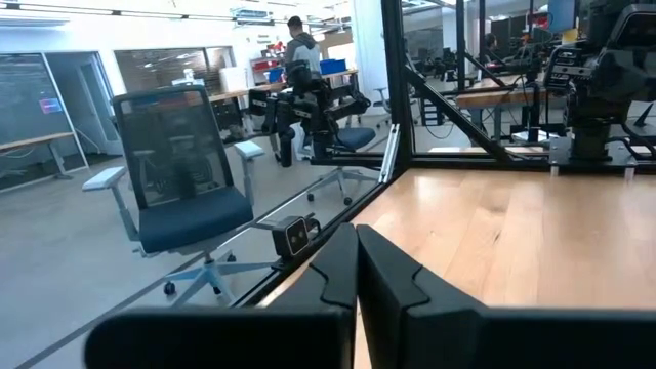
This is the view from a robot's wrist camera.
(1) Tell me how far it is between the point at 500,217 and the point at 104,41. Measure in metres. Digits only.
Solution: 6.42
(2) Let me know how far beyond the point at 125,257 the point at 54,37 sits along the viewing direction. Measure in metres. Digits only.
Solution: 2.34
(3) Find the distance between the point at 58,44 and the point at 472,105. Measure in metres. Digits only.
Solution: 6.00
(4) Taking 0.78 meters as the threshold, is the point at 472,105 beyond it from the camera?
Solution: yes
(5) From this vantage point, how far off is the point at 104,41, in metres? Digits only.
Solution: 5.19
